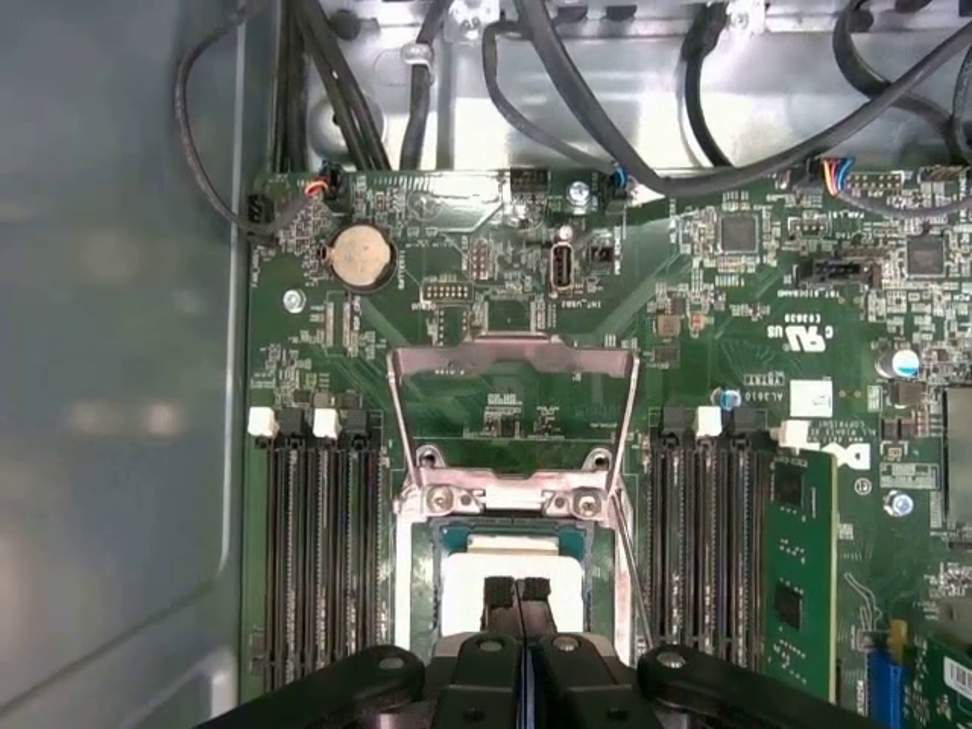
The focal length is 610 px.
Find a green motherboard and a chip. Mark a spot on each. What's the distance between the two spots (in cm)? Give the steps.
Green motherboard: pixel (781, 327), depth ≈ 19.1 cm
Chip: pixel (927, 249), depth ≈ 18.9 cm
Gap in the image plane ≈ 5.2 cm
Depth gap = 19.1 - 18.9 = 0.2 cm
Distance = √(gap in the image plane² + depth gap²) = √(5.2² + 0.2²) = 5.2 cm
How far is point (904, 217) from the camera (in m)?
0.190
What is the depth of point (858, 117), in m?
0.178
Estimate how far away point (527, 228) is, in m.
0.198
